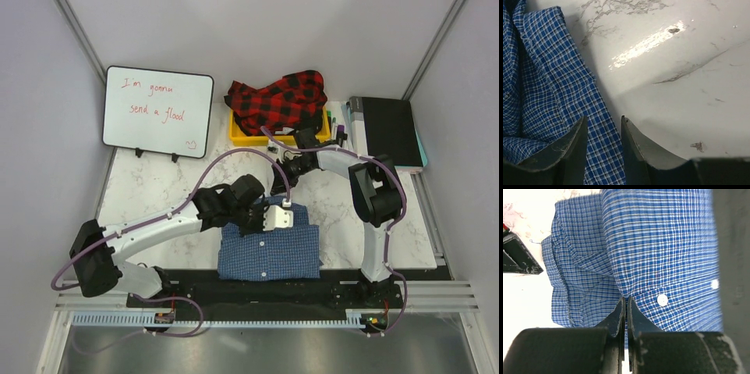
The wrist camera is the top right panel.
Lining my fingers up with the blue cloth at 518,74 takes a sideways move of 86 mm to the left.
